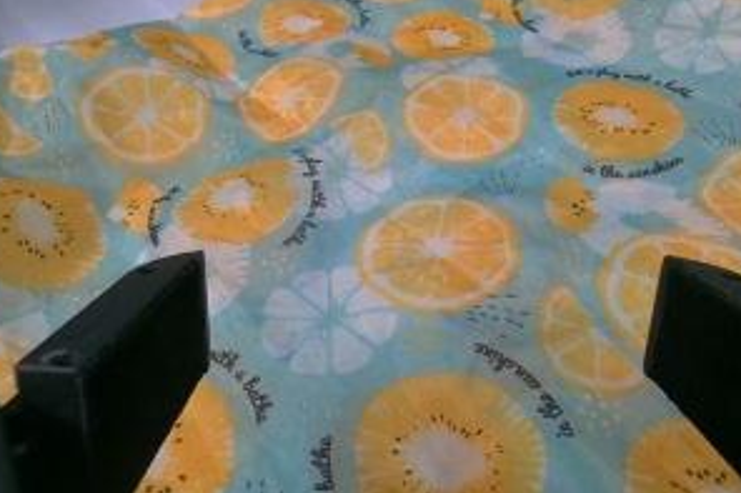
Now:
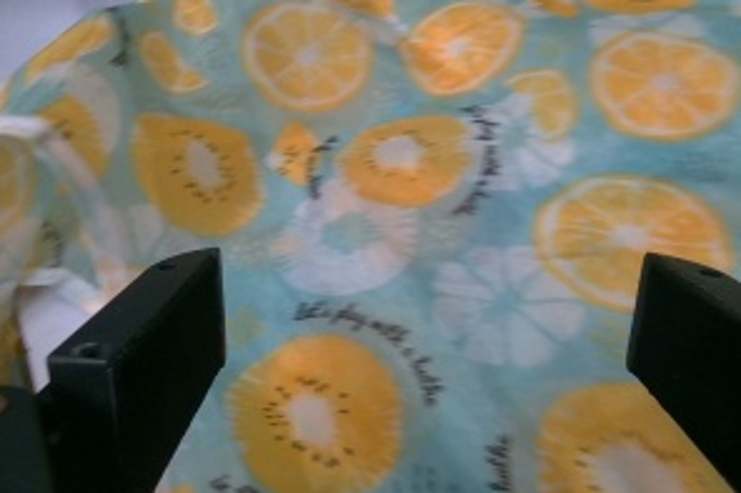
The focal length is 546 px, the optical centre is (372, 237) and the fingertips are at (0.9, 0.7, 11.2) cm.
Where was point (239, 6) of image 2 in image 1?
[74, 72]
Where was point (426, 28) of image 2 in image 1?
[263, 84]
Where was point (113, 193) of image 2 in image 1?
out of view
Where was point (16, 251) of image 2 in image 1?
out of view
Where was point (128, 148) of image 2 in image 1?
out of view
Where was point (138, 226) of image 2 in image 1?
out of view
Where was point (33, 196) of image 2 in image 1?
out of view
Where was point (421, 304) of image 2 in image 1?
[252, 329]
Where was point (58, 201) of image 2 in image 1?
out of view
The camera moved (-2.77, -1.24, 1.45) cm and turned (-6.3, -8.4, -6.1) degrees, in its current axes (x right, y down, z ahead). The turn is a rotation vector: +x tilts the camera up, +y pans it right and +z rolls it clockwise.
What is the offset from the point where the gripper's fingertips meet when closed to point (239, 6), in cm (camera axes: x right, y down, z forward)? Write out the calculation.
Same point in image 1: (74, 72)
Lens distortion: small
Without the rotation = (74, 72) rotated by (6.3, 8.4, 6.1) degrees = (182, -9)
Parallax in x = 182 - 239 = -57 px
Pixels from centre = 182 - 372 = -190 px
Depth = (focal length * move right - pixels from centre * move ahead) / parallax = (546 * (-2.77) - (-190) * 1.45) / (-57) = (-1512.42 - (-275.5)) / (-57) = -1236.92 / (-57) = 21.7 cm
Right of the camera = (x - centre x) * depth / focal length = (239 - 372) * 21.7 / 546 = -5.3 cm
Down from the camera = (y - centre y) * depth / focal length = (6 - 237) * 21.7 / 546 = -9.2 cm
From the fingertips = (right, down, depth) - fingertips = (-5.3, -9.2, 21.7) - (0.9, 0.7, 11.2) = (-6.2, -9.9, 10.5) cm
Between the fingers? no
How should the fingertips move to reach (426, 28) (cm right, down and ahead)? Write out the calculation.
Same point in image 1: (263, 84)
Lens distortion: small
Without the rotation = (263, 84) rotated by (6.3, 8.4, 6.1) degrees = (362, 13)
Parallax in x = 362 - 426 = -64 px
Pixels from centre = 362 - 372 = -10 px
Depth = (focal length * move right - pixels from centre * move ahead) / parallax = (546 * (-2.77) - (-10) * 1.45) / (-64) = (-1512.42 - (-14.5)) / (-64) = -1497.92 / (-64) = 23.4 cm
Right of the camera = (x - centre x) * depth / focal length = (426 - 372) * 23.4 / 546 = 2.3 cm
Down from the camera = (y - centre y) * depth / focal length = (28 - 237) * 23.4 / 546 = -9.0 cm
From the fingertips = (right, down, depth) - fingertips = (2.3, -9.0, 23.4) - (0.9, 0.7, 11.2) = (1.4, -9.7, 12.2) cm
Between the fingers? no
